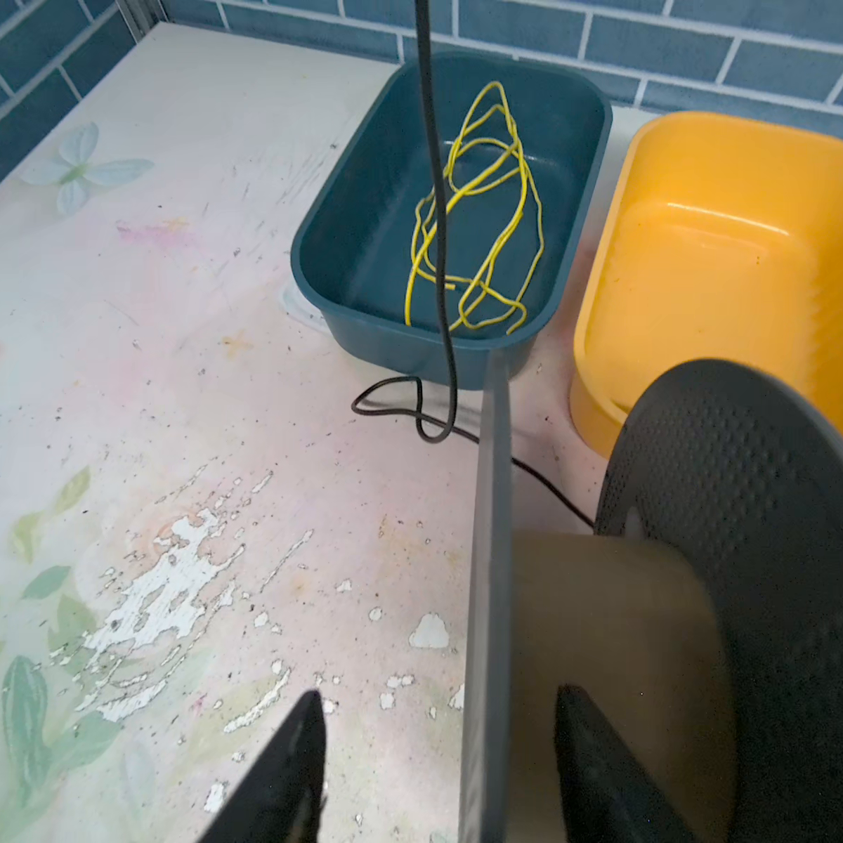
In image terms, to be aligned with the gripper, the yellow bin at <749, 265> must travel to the left.
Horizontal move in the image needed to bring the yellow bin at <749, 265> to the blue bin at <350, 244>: left.
